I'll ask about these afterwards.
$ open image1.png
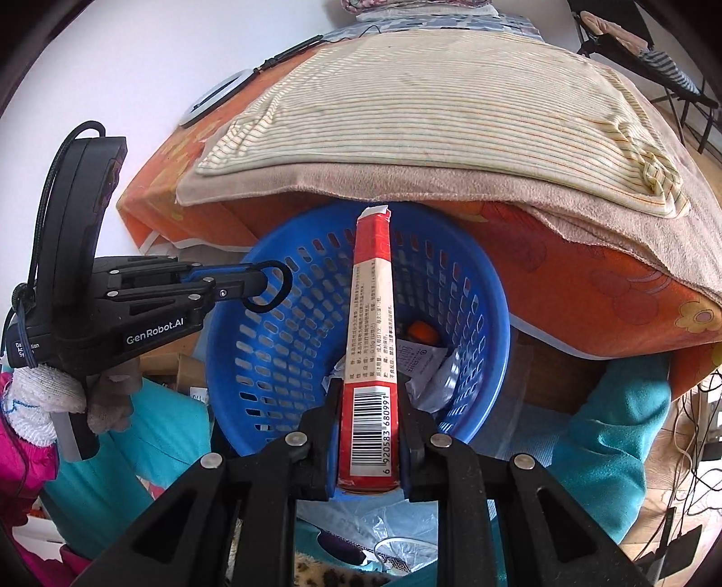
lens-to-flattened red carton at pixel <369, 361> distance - 4.0 inches.
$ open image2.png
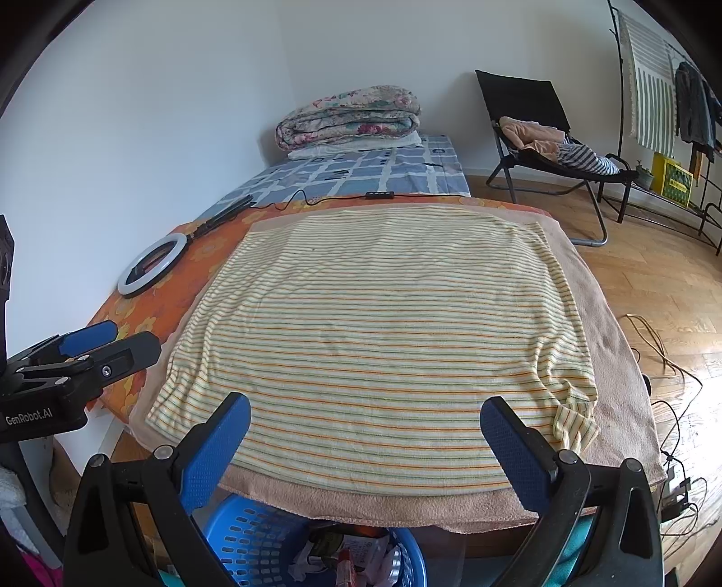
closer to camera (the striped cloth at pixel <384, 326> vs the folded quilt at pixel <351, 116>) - The striped cloth.
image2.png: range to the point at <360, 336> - 12.3 inches.
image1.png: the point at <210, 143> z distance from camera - 11.7 inches.
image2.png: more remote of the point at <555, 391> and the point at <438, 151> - The point at <438, 151>.
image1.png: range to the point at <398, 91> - 8.3 inches.
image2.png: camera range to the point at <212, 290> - 16.8 inches.
